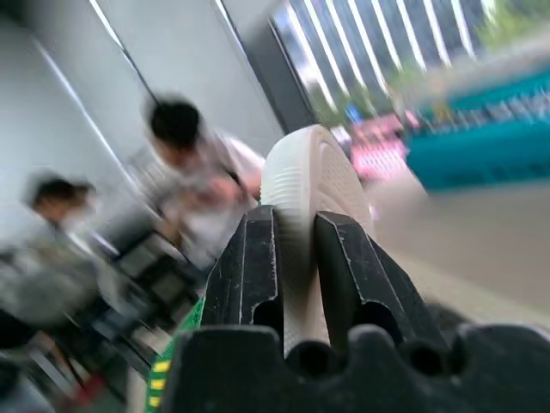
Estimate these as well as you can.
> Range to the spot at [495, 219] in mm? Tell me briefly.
It's 388 mm away.
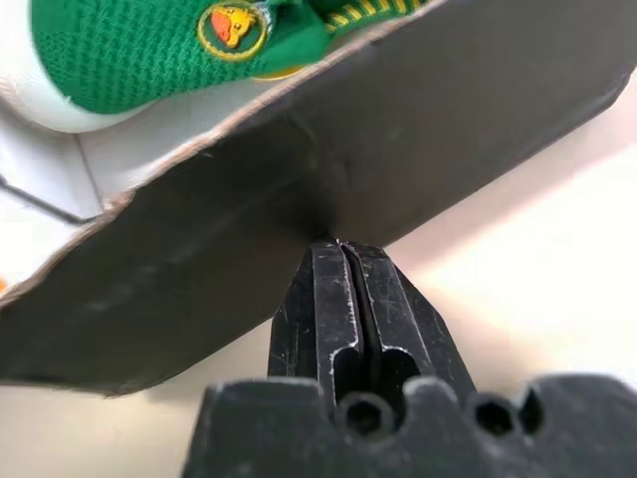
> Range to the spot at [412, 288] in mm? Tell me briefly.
It's 74 mm away.
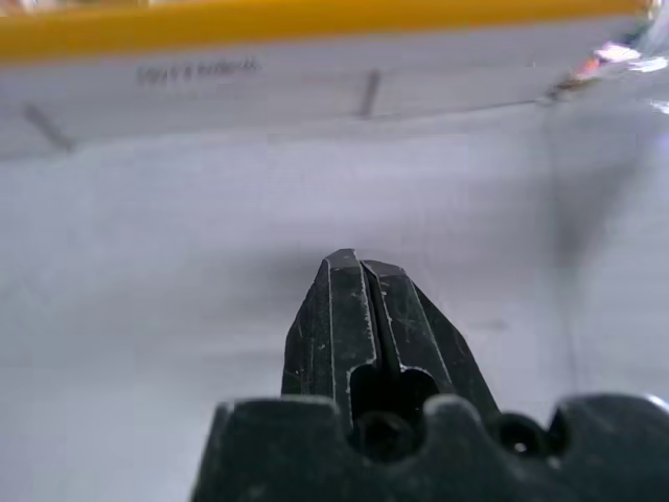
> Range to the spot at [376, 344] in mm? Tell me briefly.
It's 65 mm away.
